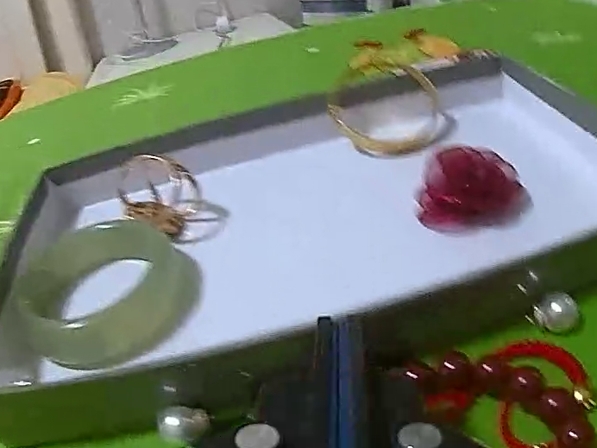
How wide does the hand have to open to take the dark red fabric flower?
Answer:
About 44 mm.
Give me the depth of the dark red fabric flower.
Answer:
About 221 mm.
